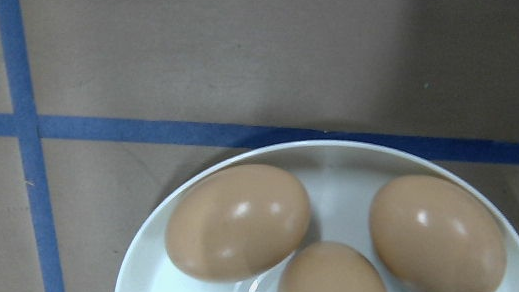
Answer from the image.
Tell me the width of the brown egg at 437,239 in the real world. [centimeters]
My estimate is 5.5 cm.
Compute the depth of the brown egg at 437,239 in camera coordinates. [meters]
Somewhere near 0.161 m.
